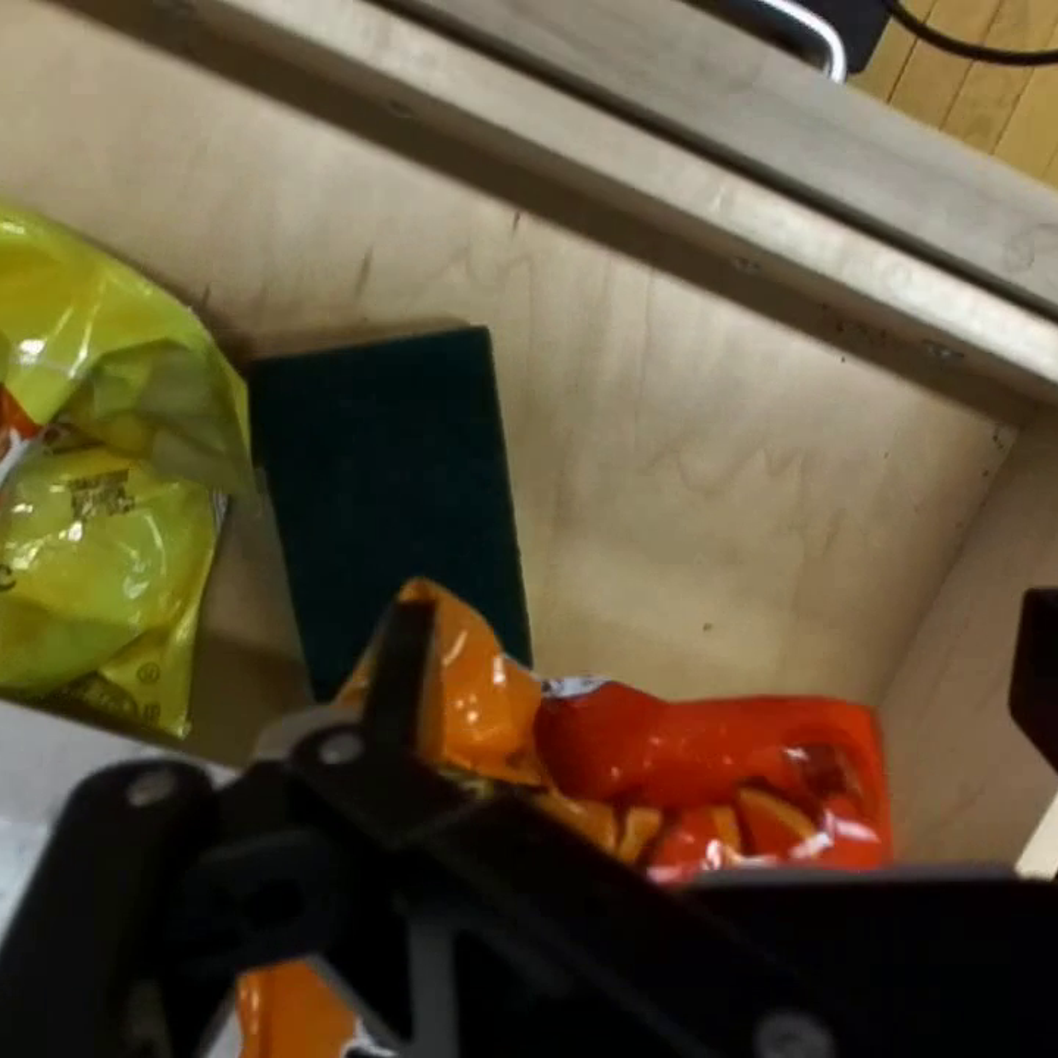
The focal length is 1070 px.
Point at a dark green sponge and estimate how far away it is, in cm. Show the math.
Location: (385, 457)
Edges: (278, 532), (510, 494)
Apparent size = √((510 − 278)² + (532 − 494)²) = 235 px
True size ≈ 6.8 cm
Depth = focal length × true size / apparent size = 1070 × 6.8 / 235 = 31.0 cm
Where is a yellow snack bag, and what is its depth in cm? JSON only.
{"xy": [46, 500], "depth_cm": 29.1}
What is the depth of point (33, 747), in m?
0.204
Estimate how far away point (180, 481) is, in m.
0.311
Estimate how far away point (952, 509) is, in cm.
35.6
